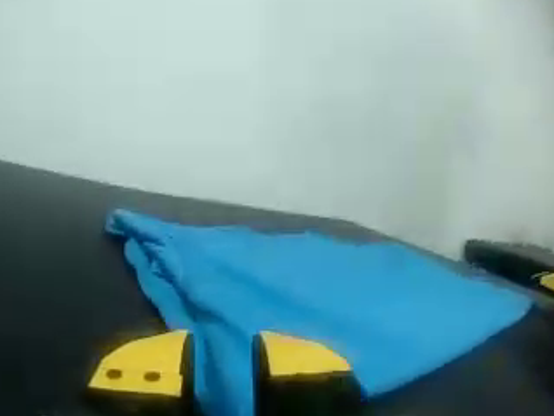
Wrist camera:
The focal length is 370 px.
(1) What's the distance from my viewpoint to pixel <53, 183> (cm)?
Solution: approx. 47.9 cm
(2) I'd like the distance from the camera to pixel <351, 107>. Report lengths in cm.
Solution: approx. 88.8 cm
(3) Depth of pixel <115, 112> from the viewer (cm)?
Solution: approx. 61.4 cm
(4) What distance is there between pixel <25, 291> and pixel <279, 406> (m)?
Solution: approx. 0.184 m
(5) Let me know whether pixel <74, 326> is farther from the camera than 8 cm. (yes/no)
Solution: yes
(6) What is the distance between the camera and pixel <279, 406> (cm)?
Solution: approx. 7.4 cm
